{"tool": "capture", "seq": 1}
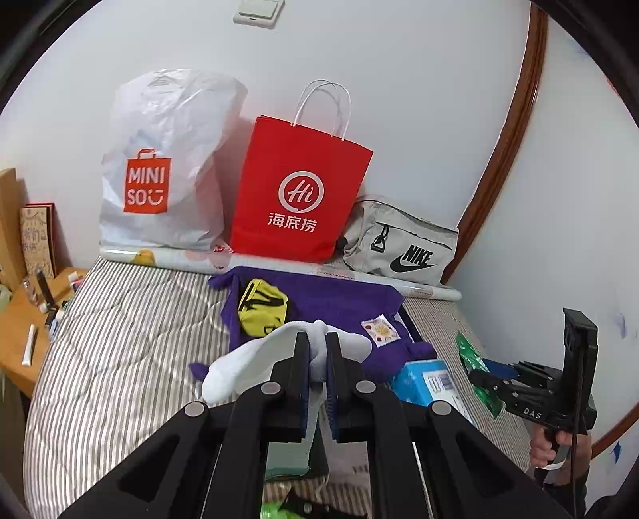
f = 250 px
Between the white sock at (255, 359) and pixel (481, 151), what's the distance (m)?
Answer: Approx. 0.850 meters.
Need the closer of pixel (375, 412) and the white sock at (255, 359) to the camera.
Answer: Pixel (375, 412).
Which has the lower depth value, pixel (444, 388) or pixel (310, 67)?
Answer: Pixel (444, 388).
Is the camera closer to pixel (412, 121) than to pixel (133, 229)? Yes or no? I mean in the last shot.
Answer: No.
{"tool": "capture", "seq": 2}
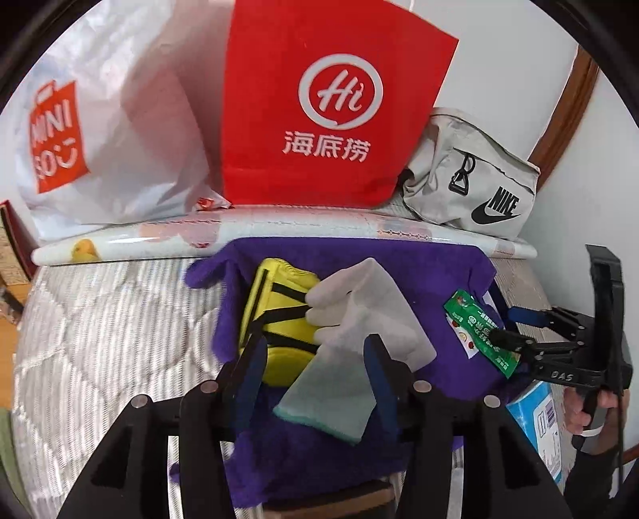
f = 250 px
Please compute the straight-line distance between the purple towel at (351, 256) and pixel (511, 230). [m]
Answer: Approx. 0.358 meters.
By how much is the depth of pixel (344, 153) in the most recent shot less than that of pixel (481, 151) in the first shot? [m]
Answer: 0.324 meters.
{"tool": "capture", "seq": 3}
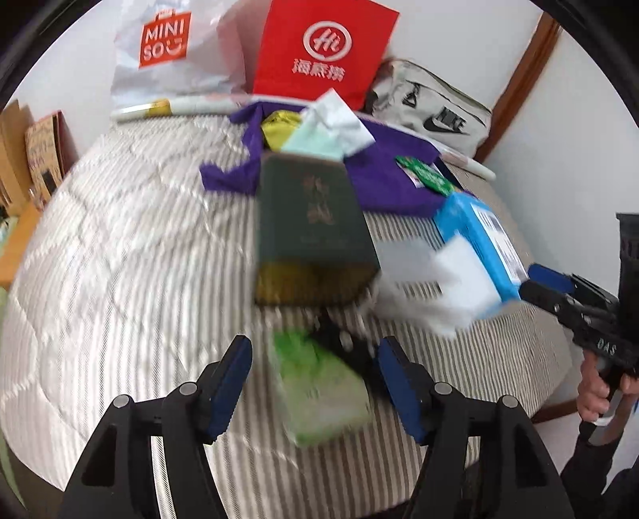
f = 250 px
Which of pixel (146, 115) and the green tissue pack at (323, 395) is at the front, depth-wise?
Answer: The green tissue pack at (323, 395).
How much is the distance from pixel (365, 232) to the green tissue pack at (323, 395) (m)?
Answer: Approx. 0.111 meters.
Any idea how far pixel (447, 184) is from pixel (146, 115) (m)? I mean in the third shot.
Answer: Approx. 0.512 meters.
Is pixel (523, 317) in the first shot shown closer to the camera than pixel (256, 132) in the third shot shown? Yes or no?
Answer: No.
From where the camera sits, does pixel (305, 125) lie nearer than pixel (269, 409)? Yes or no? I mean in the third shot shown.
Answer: No.
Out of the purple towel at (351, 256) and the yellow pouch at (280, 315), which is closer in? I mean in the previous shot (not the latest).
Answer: The yellow pouch.
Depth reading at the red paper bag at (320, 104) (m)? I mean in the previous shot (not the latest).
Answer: Approx. 0.196 meters.
